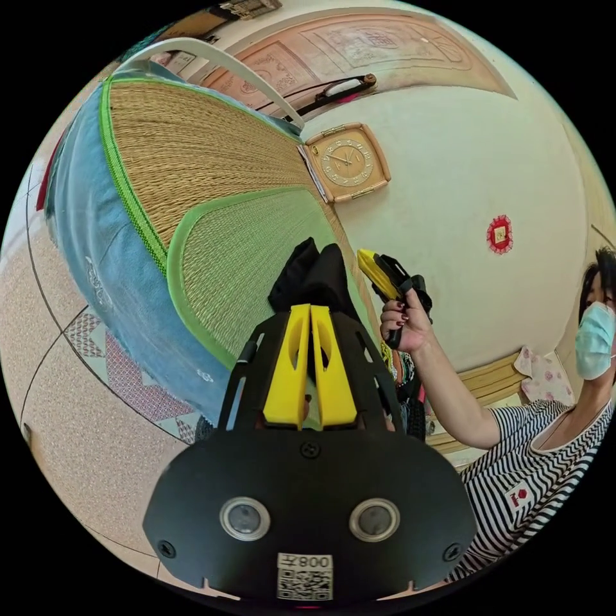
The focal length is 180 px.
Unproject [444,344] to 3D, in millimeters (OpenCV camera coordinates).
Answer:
(1378, 309, 1547)

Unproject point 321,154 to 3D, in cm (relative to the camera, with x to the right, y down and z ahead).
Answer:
(6.7, -91.6, 80.4)

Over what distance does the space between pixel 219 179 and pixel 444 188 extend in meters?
1.259

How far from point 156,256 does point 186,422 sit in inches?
31.95

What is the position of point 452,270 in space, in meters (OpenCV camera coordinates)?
(1.067, -0.326, 1.086)

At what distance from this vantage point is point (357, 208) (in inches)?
40.23

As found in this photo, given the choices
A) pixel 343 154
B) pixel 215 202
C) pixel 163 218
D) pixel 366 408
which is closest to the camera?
pixel 366 408

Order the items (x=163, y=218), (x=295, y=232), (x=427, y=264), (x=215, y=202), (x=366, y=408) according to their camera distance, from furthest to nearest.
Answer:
(x=427, y=264), (x=295, y=232), (x=215, y=202), (x=163, y=218), (x=366, y=408)

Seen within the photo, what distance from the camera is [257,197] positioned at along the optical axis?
0.332m

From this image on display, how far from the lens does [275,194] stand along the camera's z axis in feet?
1.357

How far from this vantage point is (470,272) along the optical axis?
3.427 feet

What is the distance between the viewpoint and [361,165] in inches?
32.20

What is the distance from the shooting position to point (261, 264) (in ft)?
0.993

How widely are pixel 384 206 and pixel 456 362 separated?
6.245 feet

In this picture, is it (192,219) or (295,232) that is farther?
(295,232)

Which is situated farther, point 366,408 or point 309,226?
point 309,226

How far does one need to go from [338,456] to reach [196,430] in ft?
3.017

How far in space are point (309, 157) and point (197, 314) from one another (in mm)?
1086

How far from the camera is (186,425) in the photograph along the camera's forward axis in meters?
0.597

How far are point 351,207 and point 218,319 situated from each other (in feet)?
3.736

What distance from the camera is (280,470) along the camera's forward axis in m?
0.041

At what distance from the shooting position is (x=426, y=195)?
84.4 cm

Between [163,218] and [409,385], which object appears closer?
[163,218]
